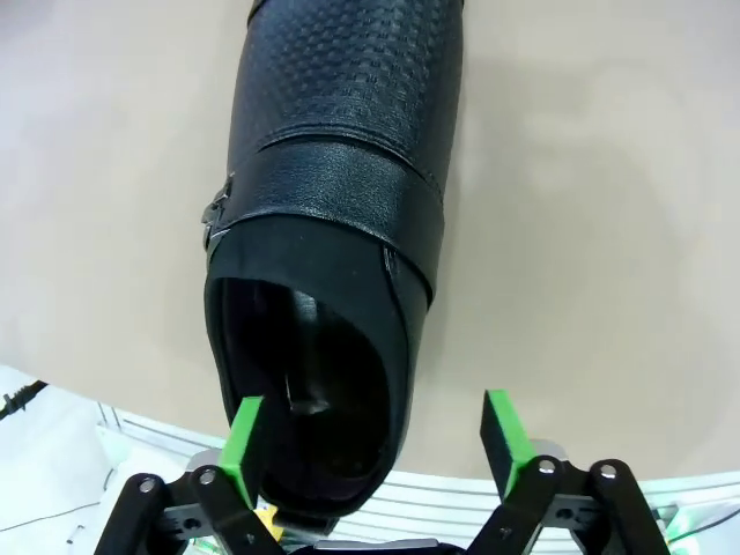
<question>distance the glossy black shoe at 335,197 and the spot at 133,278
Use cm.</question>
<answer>18.6cm.</answer>
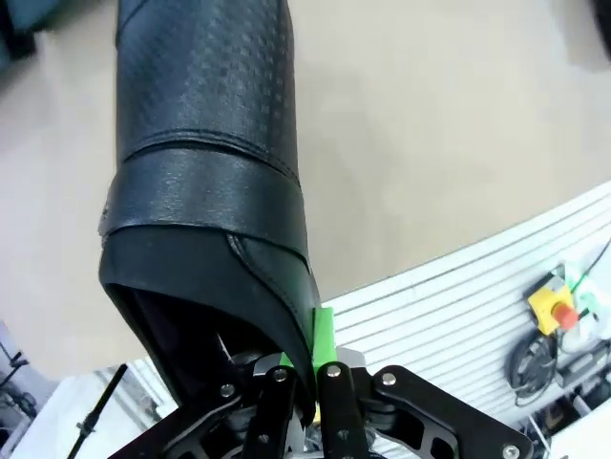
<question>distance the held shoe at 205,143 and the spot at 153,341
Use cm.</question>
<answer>7.3cm.</answer>
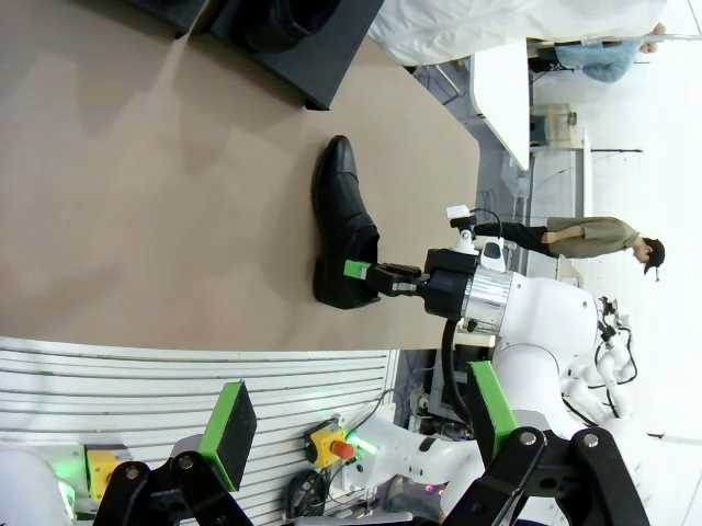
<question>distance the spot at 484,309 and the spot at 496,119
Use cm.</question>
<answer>94.0cm.</answer>
